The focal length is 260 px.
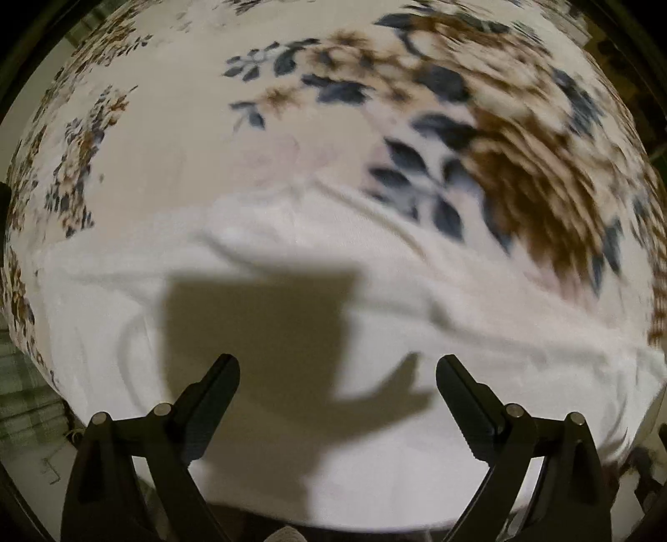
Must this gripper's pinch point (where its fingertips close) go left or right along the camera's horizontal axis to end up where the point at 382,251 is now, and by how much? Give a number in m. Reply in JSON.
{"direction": "right", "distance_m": 0.028}

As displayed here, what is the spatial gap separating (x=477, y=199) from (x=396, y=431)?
0.514 ft

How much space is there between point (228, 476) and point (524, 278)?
0.849 ft

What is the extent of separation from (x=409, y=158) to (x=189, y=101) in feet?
0.63

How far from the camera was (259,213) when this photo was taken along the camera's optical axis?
147mm

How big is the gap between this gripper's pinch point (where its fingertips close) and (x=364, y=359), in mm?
23

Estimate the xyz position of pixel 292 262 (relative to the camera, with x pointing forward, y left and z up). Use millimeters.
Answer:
(145, 24, 11)

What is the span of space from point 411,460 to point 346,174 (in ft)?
0.64

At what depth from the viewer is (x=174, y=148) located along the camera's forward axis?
0.15m

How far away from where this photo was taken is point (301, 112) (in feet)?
0.49

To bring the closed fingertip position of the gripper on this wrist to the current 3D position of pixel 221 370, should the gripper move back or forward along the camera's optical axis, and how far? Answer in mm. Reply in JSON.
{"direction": "back", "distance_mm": 41}

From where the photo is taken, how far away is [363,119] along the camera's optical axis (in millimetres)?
147

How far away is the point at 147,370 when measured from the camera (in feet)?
0.49

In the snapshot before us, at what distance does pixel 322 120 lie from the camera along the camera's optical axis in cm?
14.9

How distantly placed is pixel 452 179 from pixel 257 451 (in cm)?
22.1

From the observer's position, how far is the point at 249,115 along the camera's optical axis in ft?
0.50

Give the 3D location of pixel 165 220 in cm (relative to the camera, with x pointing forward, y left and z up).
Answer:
(15.0, 12.0, 4.4)

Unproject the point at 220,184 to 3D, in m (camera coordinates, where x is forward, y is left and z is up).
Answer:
(0.149, 0.075, 0.065)

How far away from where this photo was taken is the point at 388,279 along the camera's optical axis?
142 mm

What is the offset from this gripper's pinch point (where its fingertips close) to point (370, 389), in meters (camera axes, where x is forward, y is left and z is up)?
(0.010, -0.022, -0.029)

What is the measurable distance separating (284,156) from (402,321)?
12.5 centimetres

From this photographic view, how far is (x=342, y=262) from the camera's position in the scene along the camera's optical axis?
144 millimetres
